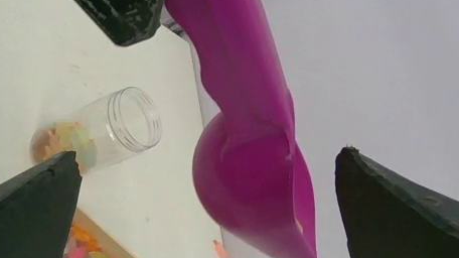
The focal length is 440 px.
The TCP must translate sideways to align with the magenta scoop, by 14 mm to the right.
